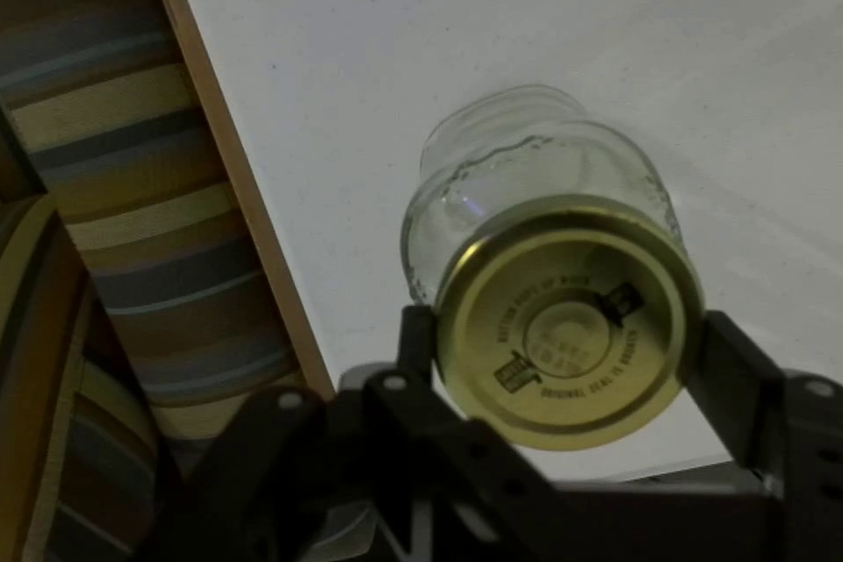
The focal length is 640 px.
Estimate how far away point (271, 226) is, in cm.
34.4
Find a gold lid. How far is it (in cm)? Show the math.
Position in the image: (569, 305)
Opposite edges: (440, 290), (693, 354)
Size in the image = √((693 - 440)² + (354 - 290)²) = 261 px
Actual size ≈ 6.4 cm
Distance from the camera = focal length × actual size / size in the image = 640 × 6.4 / 261 = 15.7 cm
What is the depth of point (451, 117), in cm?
30.1
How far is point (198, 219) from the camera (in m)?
0.376
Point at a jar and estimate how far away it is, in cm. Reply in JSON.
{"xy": [550, 270], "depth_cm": 15.4}
